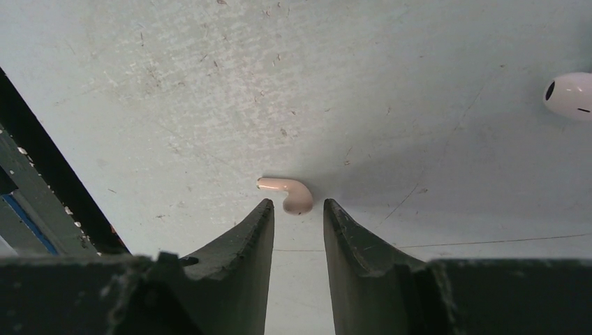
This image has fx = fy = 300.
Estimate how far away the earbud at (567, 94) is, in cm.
10.0
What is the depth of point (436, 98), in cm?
11.5
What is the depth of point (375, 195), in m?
0.145
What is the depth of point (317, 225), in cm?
16.6
